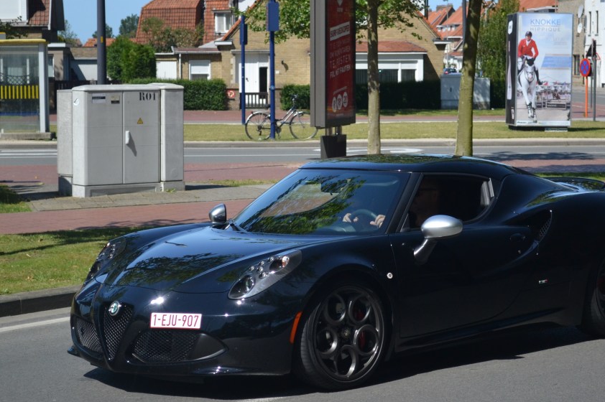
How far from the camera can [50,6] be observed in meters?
64.0

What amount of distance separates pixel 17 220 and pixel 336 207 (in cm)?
861

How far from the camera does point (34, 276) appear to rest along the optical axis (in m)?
10.2

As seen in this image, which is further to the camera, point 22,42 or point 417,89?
point 417,89

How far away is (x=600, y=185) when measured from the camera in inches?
329

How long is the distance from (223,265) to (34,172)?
16828 millimetres

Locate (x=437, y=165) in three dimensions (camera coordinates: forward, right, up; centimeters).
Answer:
(729, 88, 23)

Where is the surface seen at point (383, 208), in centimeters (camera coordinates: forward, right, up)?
(694, 50, -5)

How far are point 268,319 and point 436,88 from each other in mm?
49144

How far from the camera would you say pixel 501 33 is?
211 feet

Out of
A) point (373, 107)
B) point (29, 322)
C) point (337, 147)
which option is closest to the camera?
point (29, 322)

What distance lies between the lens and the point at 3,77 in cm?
3059

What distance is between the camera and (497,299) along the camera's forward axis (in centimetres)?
712

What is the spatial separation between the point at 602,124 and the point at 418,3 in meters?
7.69

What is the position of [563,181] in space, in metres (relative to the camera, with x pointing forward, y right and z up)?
(8.35, 1.96, 0.15)

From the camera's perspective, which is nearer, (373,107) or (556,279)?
(556,279)

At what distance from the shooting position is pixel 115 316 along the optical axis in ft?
20.7

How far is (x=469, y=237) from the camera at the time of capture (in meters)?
7.07

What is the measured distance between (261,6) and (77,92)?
29.7 meters

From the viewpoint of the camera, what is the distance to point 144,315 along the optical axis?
20.2 ft

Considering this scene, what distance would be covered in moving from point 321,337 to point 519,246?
5.49 ft

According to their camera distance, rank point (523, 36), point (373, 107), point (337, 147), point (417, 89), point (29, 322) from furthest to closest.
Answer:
1. point (417, 89)
2. point (523, 36)
3. point (373, 107)
4. point (337, 147)
5. point (29, 322)

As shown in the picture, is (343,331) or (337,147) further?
(337,147)
